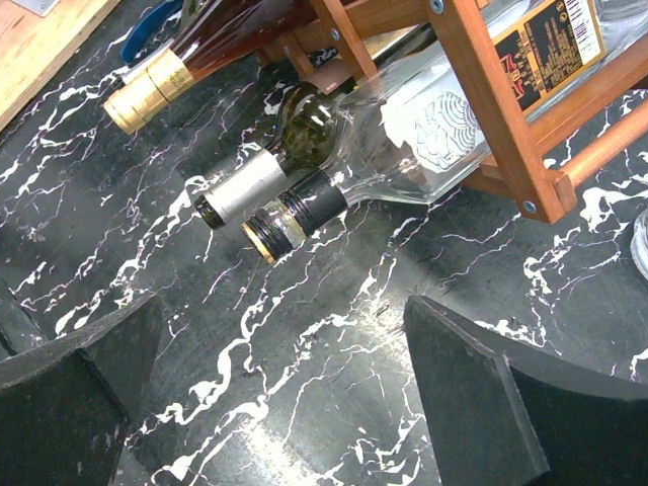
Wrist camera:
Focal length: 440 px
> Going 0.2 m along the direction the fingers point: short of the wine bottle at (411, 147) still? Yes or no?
no
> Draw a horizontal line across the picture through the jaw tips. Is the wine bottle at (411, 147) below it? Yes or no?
no
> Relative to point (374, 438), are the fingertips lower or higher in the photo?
higher
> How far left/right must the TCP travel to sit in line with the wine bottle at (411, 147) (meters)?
0.065 m to the right
